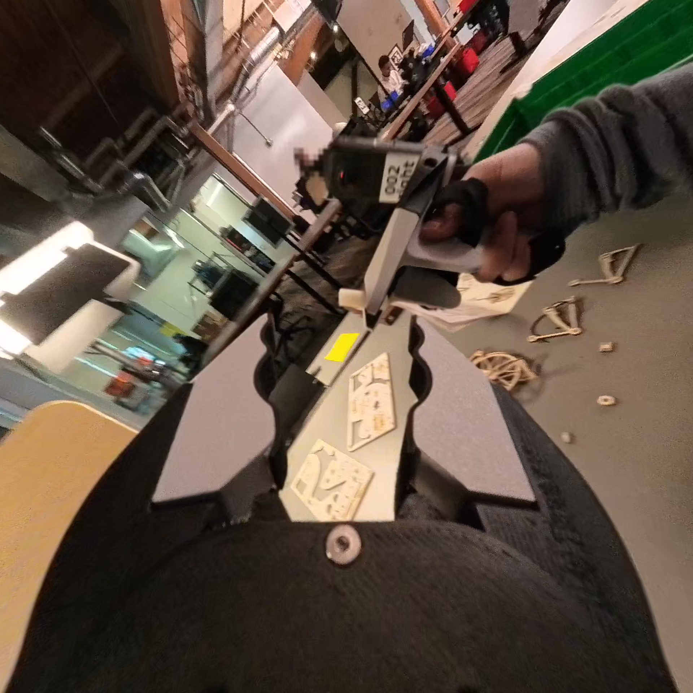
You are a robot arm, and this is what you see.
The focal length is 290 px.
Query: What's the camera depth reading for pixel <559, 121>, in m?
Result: 0.199
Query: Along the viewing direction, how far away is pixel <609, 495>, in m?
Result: 0.207
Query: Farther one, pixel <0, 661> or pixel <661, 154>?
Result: pixel <0, 661>
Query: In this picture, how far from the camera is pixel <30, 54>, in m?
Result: 2.566
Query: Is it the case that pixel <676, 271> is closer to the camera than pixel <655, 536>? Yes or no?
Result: no
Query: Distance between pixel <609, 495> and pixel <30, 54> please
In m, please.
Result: 4.650
